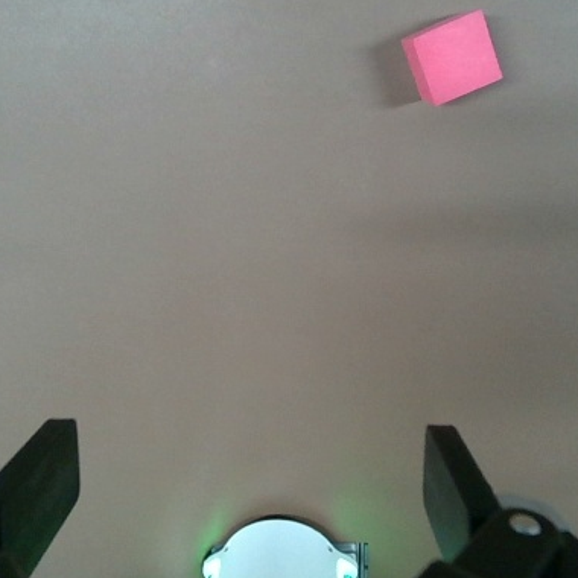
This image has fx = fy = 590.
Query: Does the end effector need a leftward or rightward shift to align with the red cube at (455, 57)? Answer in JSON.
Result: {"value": "right"}
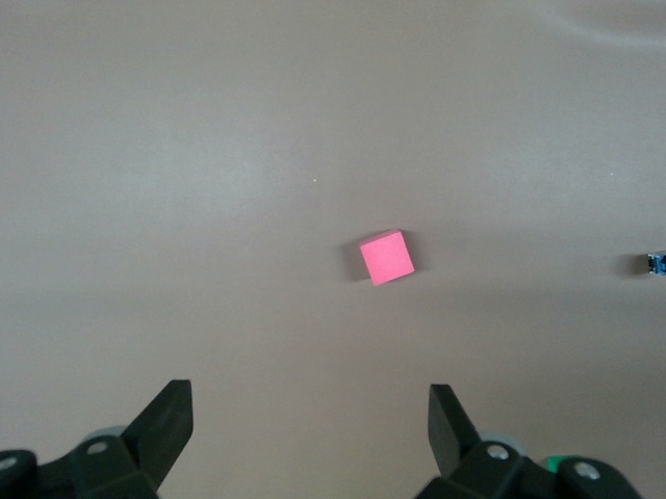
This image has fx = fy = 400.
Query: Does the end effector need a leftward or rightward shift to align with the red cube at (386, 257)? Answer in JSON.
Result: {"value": "right"}
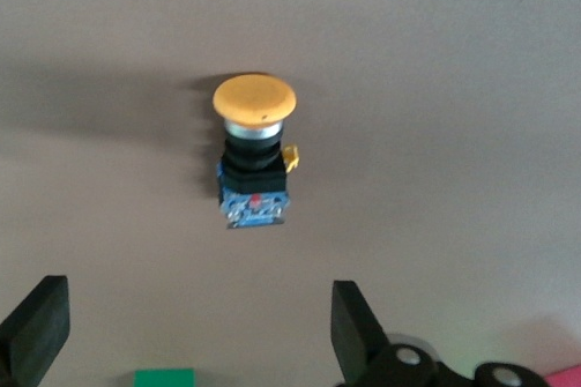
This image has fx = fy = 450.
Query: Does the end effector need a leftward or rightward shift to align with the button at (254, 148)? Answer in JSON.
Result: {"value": "right"}
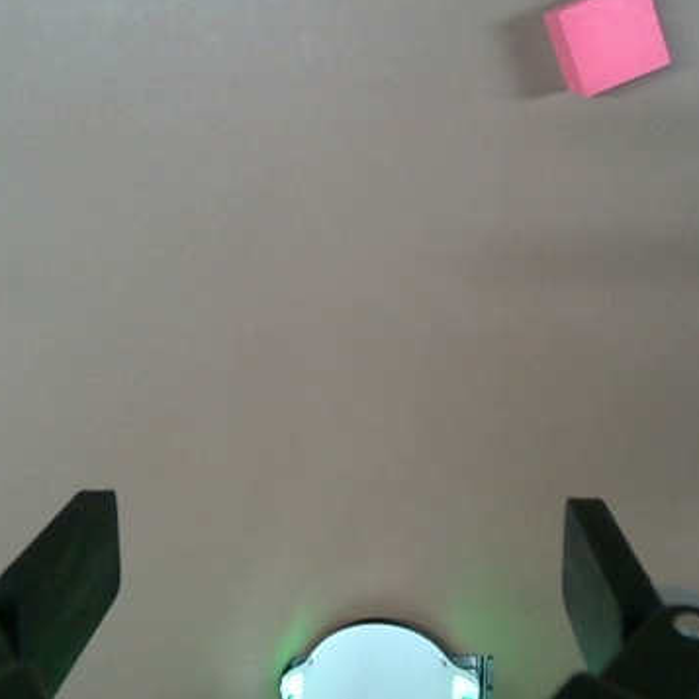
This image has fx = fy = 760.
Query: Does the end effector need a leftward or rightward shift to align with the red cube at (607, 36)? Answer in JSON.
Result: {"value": "right"}
